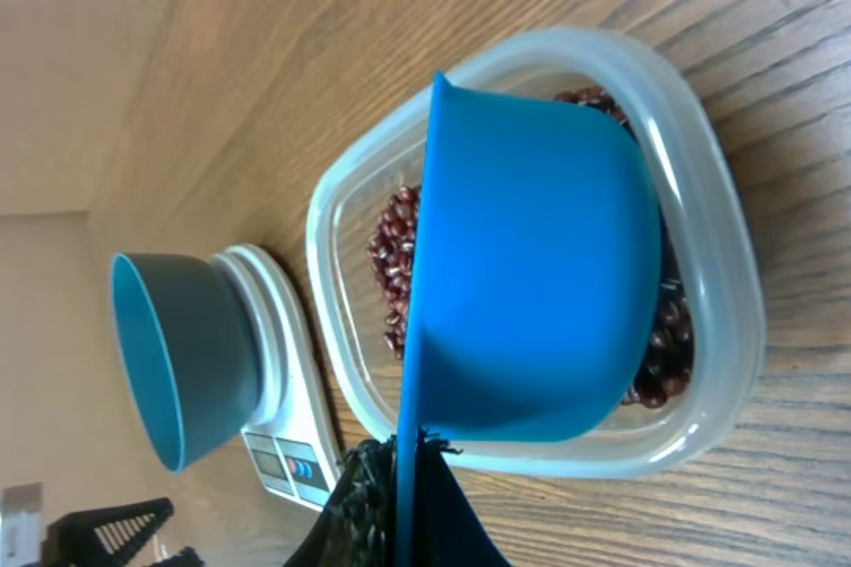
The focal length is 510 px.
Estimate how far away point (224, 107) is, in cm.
43.9
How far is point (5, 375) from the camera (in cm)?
96.2
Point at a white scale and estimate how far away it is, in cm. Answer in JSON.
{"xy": [286, 432], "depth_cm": 40.0}
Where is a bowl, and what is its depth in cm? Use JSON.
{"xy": [185, 333], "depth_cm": 32.2}
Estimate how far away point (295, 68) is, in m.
0.342
